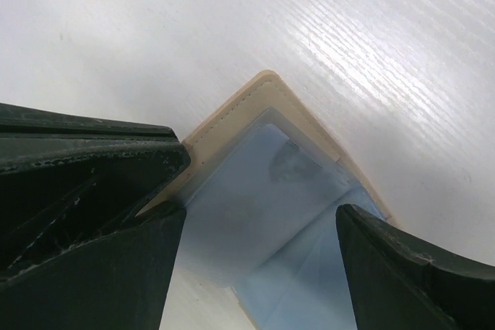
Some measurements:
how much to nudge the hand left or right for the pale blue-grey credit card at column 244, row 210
Looks like 0.007m to the left.
